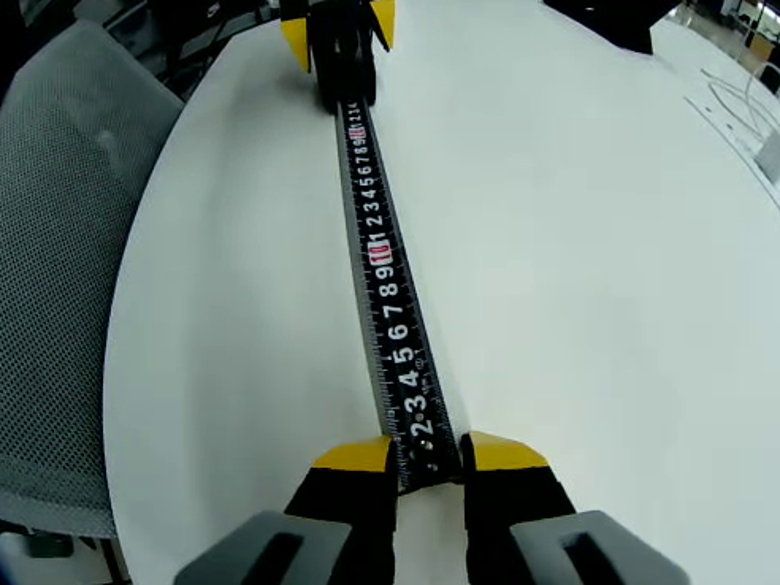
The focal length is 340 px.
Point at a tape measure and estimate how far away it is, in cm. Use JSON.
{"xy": [405, 381], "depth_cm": 12.6}
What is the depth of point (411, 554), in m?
0.10
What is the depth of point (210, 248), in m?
0.18
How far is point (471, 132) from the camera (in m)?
0.22
